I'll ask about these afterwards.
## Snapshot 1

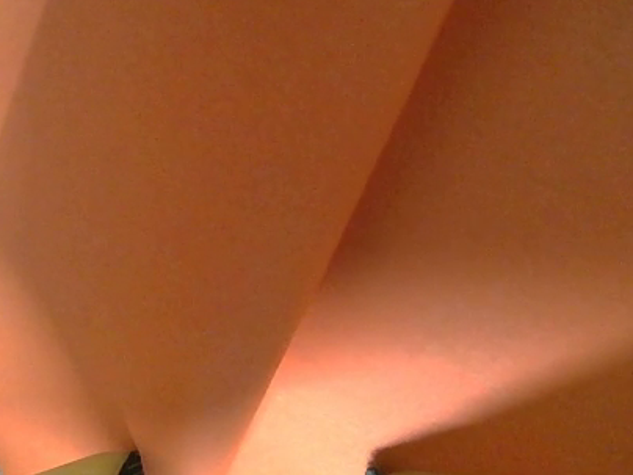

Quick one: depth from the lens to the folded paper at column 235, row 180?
about 7 cm

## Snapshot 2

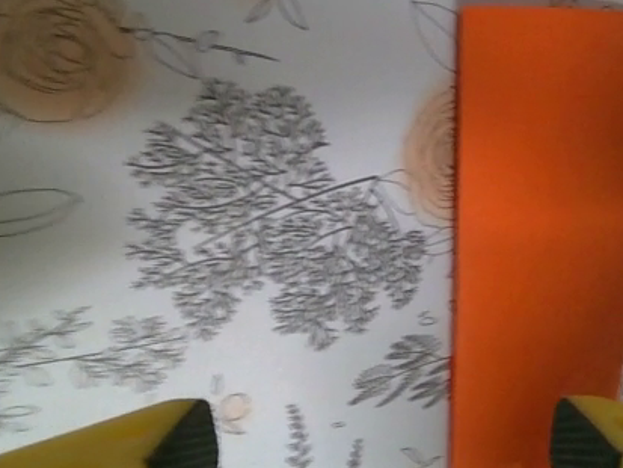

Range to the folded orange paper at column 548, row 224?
about 19 cm

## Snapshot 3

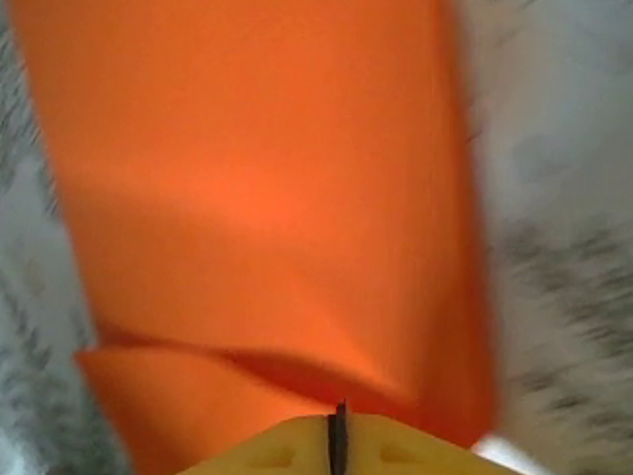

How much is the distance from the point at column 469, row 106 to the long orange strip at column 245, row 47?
about 4 cm

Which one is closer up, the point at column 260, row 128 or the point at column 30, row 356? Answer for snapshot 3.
the point at column 260, row 128

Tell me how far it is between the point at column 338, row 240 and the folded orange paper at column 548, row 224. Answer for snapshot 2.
about 8 cm

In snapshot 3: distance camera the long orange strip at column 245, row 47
about 11 cm

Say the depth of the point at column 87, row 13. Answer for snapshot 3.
about 13 cm

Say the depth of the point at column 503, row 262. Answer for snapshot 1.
about 6 cm

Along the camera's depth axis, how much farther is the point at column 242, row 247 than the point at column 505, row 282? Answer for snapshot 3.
about 3 cm

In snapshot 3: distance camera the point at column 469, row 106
about 9 cm

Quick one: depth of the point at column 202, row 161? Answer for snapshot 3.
about 12 cm

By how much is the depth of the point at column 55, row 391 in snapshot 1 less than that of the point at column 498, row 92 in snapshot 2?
7 cm

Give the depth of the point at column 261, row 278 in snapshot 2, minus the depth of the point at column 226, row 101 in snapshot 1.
8 cm

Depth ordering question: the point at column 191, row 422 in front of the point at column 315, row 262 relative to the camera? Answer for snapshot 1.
no

